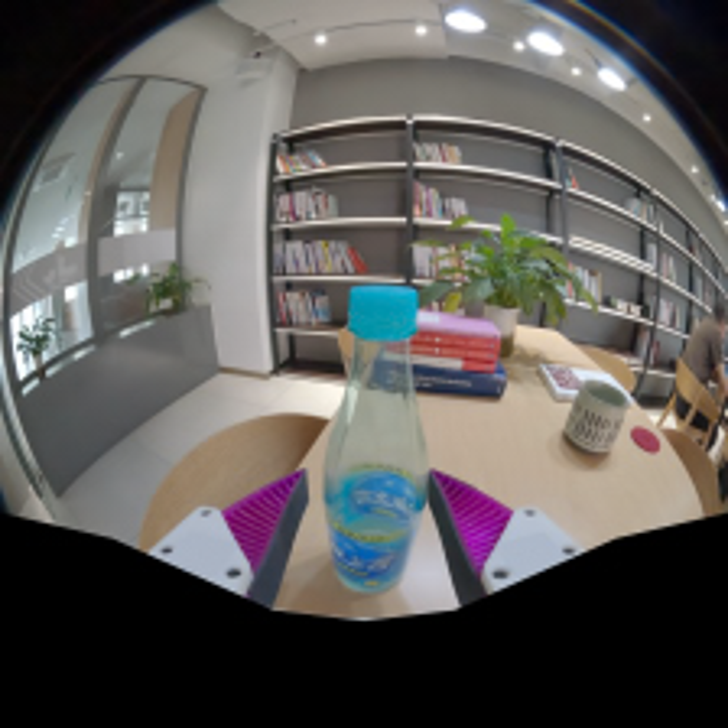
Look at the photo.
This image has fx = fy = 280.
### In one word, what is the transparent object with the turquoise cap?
Bottle

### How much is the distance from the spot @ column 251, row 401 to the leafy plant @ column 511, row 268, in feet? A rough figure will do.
Approx. 6 feet

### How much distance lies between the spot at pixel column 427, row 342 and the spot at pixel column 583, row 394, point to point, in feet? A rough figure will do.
Approx. 1 foot

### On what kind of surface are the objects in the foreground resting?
A light wooden table

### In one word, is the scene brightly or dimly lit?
Brightly

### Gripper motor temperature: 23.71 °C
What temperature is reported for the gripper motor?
23.71 °C

